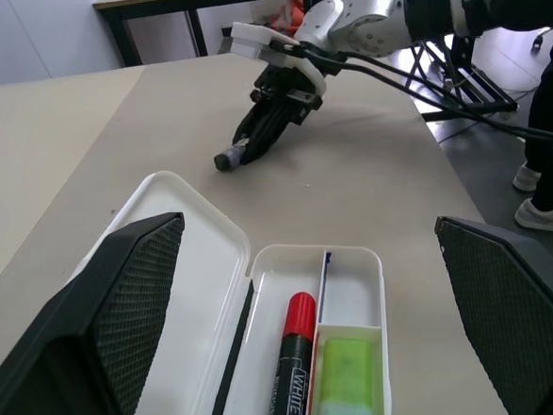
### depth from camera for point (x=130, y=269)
6.9 cm

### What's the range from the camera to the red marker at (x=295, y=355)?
19.7 cm

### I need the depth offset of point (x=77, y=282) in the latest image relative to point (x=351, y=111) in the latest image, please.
-36.3 cm

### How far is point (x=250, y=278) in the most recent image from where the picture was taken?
25.3 cm

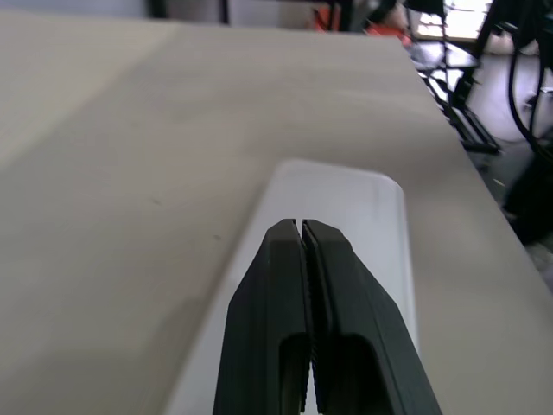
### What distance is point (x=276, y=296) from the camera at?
6.4 cm

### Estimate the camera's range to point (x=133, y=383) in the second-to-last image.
7.0 cm

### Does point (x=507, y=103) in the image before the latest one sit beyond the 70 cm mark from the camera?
yes

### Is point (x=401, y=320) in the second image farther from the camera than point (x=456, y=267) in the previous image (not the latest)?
no

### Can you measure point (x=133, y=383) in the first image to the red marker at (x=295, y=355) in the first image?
14.0 cm

